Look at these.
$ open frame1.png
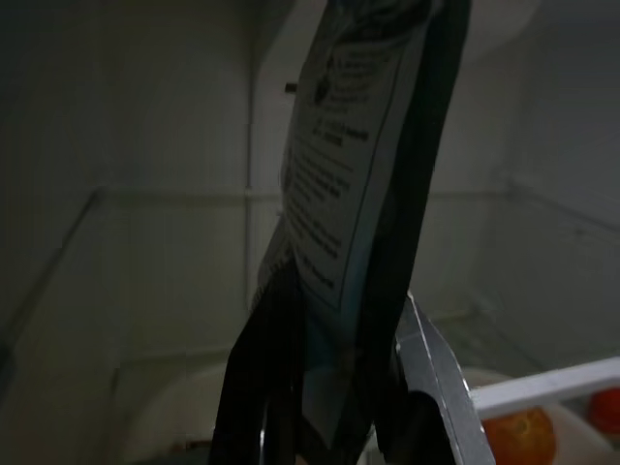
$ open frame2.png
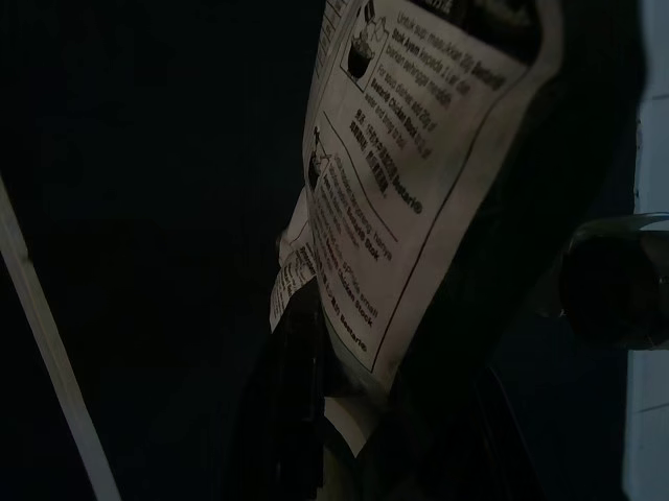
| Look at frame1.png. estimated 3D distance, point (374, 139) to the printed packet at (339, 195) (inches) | 0.5 |
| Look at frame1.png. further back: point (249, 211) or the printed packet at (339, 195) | point (249, 211) |
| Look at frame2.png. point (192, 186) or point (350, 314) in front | point (350, 314) |
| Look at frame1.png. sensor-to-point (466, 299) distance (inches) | 19.6 |
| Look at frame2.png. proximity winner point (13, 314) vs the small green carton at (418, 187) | small green carton at (418, 187) |
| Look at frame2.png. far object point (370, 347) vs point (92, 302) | point (92, 302) |
